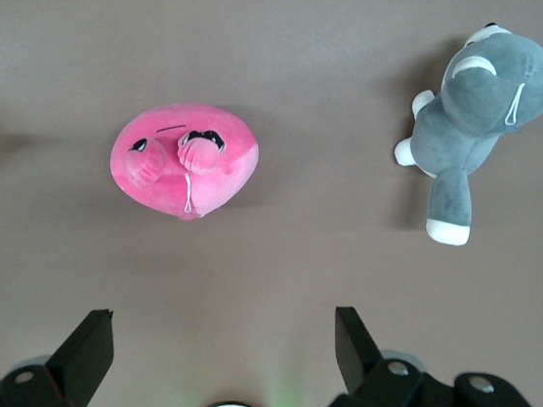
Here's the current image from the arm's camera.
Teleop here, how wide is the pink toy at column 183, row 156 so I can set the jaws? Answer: 171 mm.
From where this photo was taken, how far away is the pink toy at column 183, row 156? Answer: 389 mm.
